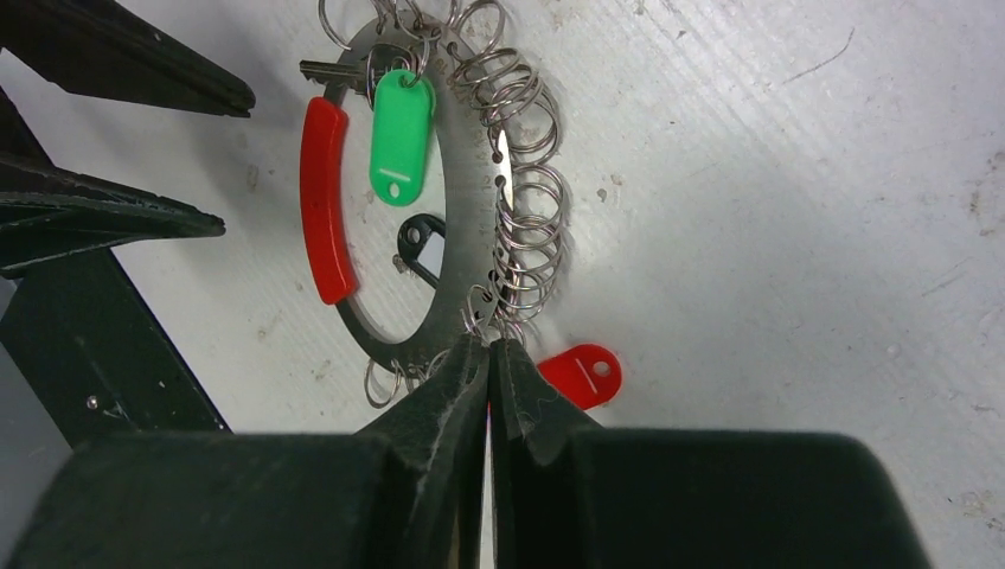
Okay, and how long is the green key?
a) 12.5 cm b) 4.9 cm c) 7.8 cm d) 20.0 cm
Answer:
b) 4.9 cm
